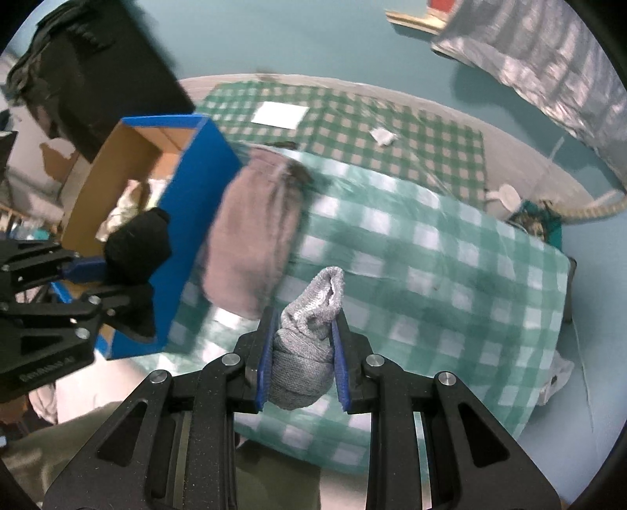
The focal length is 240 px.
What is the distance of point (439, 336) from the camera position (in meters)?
0.246

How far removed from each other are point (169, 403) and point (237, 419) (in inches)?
10.49

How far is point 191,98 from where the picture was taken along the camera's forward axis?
1.045m

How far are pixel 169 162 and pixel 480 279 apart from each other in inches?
20.74

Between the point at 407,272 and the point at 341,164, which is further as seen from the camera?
the point at 341,164

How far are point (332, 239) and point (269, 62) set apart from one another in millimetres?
865

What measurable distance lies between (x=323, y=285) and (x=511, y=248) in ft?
1.040

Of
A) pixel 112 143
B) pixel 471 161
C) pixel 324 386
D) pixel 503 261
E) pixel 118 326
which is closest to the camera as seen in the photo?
pixel 324 386

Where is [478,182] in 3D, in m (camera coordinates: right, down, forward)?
(0.558, -0.228, 0.597)

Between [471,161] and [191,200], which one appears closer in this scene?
[191,200]

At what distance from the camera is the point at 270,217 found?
0.889ft

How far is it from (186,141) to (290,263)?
0.247m

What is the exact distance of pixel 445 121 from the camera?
2.165 feet

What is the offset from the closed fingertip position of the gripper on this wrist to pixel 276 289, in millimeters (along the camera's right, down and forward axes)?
(-34, 7, 160)

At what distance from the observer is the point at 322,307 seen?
0.354 ft

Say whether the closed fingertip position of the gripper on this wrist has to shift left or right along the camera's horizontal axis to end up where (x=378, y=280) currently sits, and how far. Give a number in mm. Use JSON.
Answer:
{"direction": "right", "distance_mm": 87}

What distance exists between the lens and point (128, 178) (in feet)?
1.155

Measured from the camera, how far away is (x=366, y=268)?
0.280 m

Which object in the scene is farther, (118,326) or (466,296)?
(466,296)

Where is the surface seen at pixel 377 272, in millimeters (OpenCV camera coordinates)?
(88, 22, 277)

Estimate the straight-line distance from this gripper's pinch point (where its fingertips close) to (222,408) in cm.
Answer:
7.9

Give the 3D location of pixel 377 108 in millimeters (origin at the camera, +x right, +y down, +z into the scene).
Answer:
(260, -509, 709)

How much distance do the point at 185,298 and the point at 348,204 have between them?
0.832 feet

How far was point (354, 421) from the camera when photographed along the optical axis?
237 mm

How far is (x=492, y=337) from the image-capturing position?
23.0 cm

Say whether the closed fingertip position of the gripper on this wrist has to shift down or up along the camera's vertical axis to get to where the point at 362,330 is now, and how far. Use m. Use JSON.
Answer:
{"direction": "down", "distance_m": 0.052}

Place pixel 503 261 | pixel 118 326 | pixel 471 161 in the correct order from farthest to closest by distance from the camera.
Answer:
pixel 471 161, pixel 503 261, pixel 118 326
